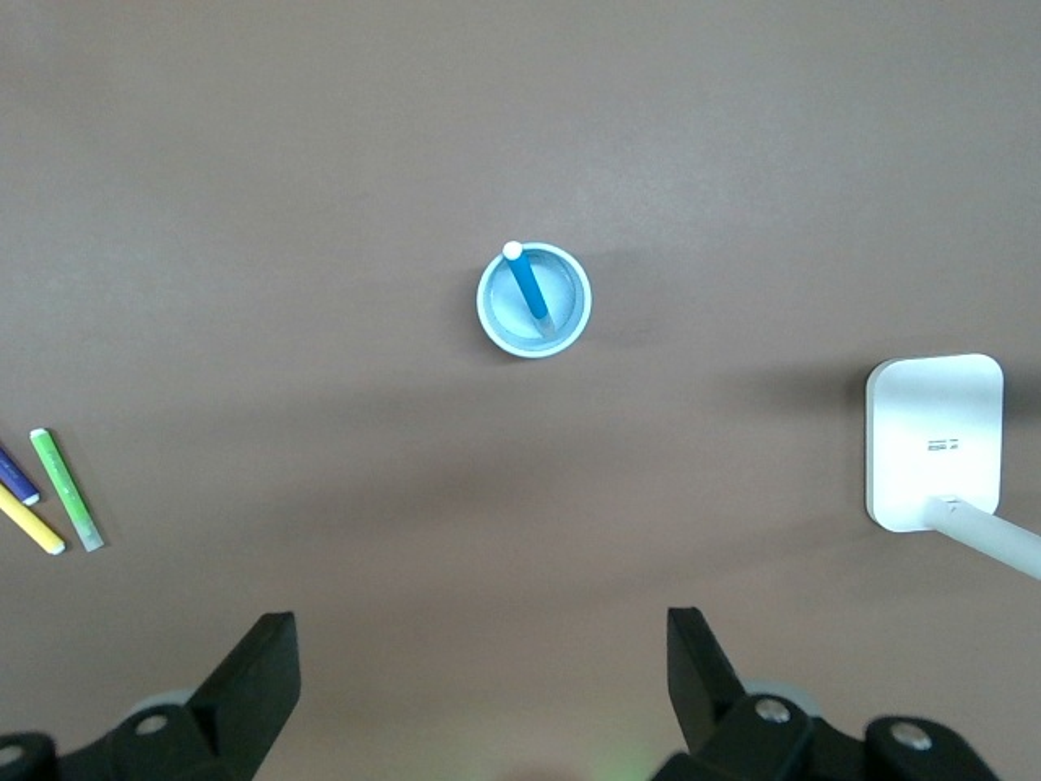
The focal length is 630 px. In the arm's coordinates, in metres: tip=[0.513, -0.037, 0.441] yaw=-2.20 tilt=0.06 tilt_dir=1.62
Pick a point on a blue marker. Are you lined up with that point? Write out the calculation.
Blue marker: pixel (514, 251)
Spot straight below the gripper: (531, 382)
Error right in the picture ≈ -0.008 m
Error up in the picture ≈ 0.117 m
Picture right, in the arm's axes = (cos(yaw), sin(yaw)) = (cos(-2.20), sin(-2.20)) = (-0.589, -0.808)
Picture up, in the arm's axes = (-sin(yaw), cos(yaw)) = (0.808, -0.589)
Move = error right × picture right + error up × picture up = -0.008 × (-0.589, -0.808) + 0.117 × (0.808, -0.589) = (0.099, -0.062) m
Target = tip + move = (0.513, -0.037) + (0.099, -0.062) = (0.612, -0.099) m
Length of the move = √(0.099² + (-0.062)²) = 0.117 m
Lined up (within 0.02 m)? 0.117 ≥ 0.02, so no
